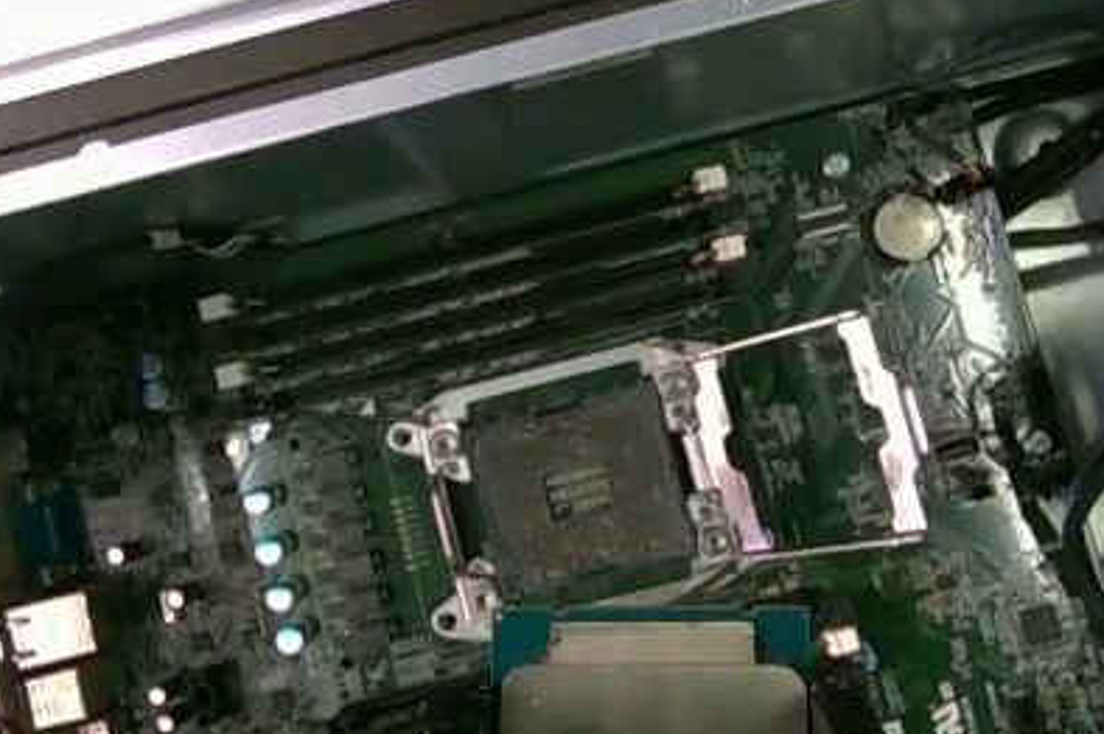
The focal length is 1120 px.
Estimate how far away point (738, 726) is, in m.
0.150
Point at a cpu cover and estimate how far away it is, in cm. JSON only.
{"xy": [828, 427], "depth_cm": 32.9}
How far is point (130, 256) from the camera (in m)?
0.297
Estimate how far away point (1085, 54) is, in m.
0.348
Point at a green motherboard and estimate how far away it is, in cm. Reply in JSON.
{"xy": [942, 578], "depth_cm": 32.5}
